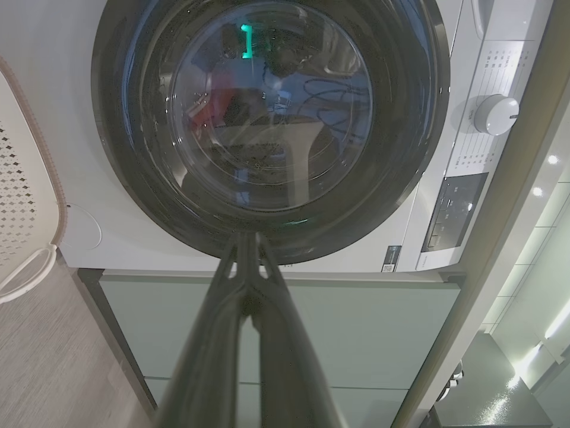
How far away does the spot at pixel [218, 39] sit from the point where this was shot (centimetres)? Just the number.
38.4
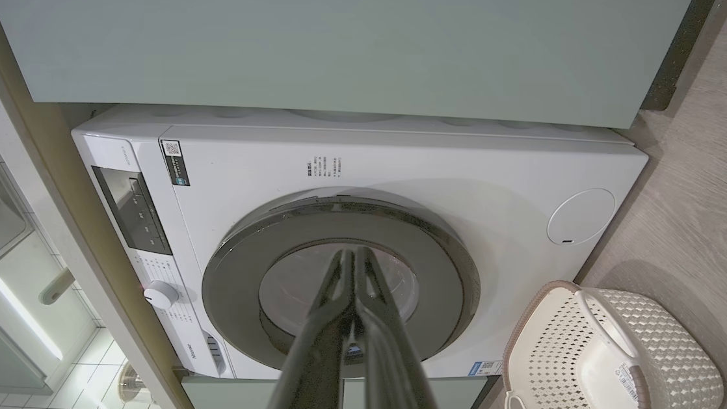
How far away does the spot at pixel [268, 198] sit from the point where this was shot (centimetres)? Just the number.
45.3
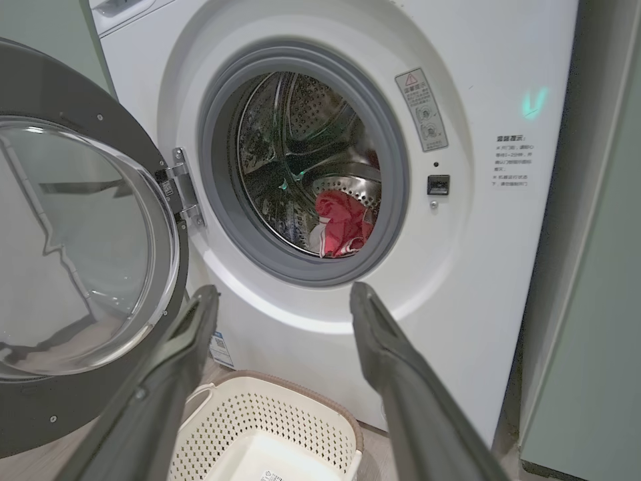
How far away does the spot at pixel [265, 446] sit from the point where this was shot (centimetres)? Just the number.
60.0
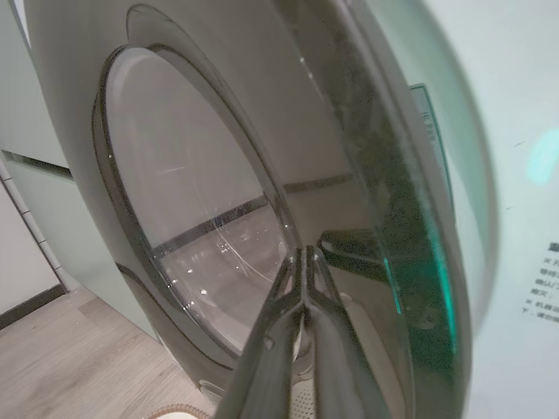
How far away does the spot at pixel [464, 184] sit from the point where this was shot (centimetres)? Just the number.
14.7
